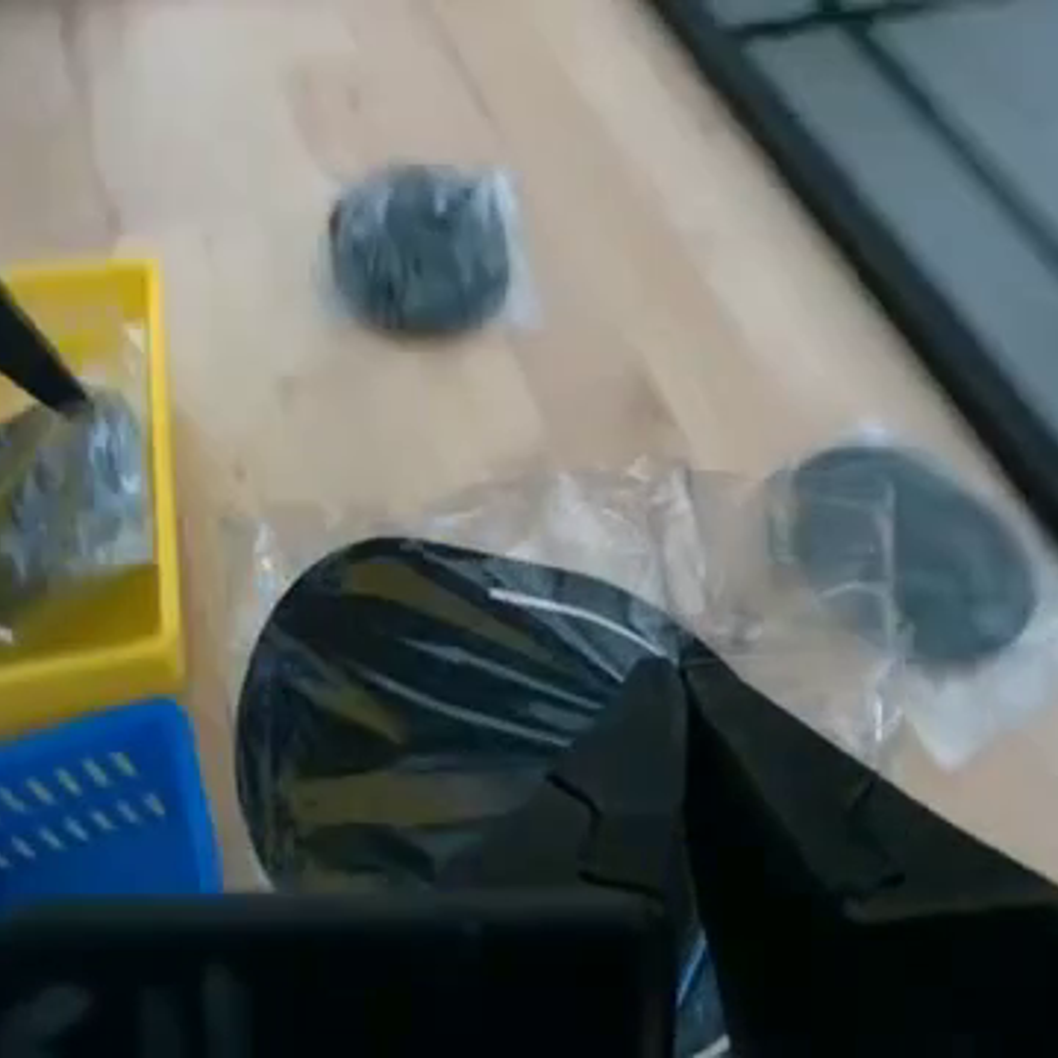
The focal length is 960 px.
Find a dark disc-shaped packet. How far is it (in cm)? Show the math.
Position in the image: (415, 221)
Edge pixels: (330, 251), (509, 251)
Size in pixels = 509 − 330 = 179 px
Real size ≈ 7.5 cm
Distance from the camera = focal length × real size / size in pixels = 960 × 7.5 / 179 = 40.2 cm
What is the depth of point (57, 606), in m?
0.278
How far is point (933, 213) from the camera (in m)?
1.805
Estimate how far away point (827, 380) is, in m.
0.396
